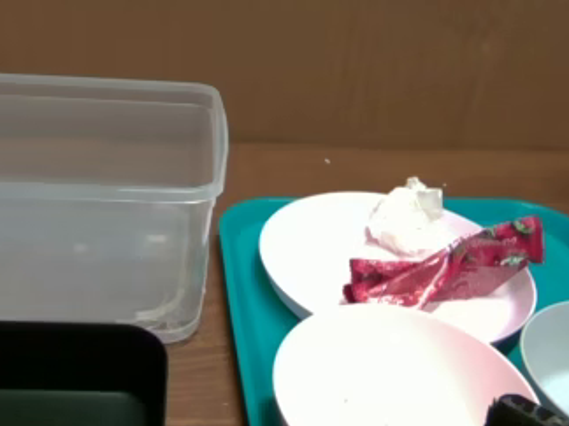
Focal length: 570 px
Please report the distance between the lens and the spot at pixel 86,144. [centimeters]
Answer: 44.3 cm.
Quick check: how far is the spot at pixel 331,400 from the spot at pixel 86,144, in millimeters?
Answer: 278 mm.
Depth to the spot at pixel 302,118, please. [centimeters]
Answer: 61.6 cm.
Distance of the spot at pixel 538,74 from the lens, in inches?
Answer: 25.1 in.
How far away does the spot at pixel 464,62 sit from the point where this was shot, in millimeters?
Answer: 615 mm.
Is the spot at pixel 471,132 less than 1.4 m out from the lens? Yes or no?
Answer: Yes.
